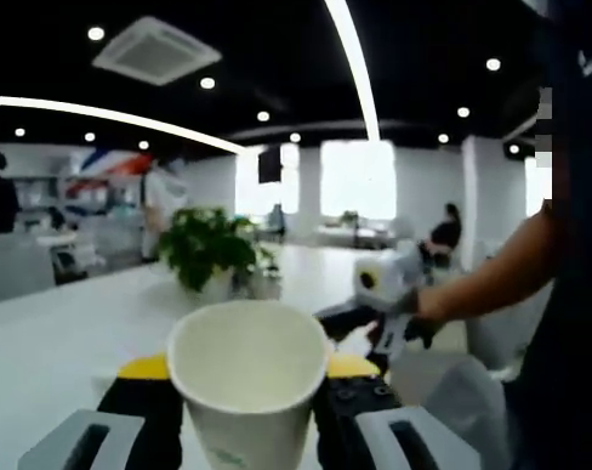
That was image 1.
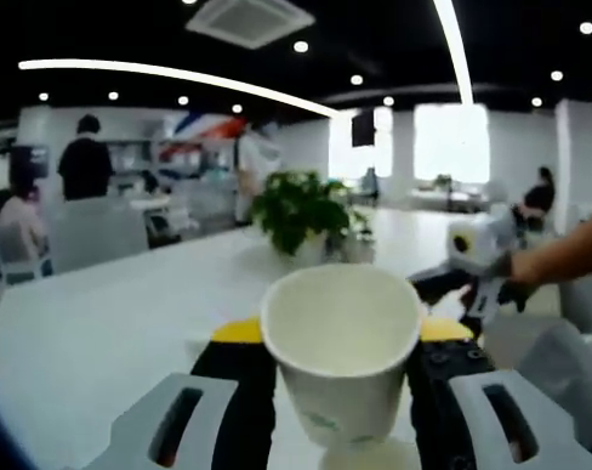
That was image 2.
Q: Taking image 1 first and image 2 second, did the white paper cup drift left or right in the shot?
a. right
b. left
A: a.
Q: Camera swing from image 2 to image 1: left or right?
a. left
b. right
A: b.
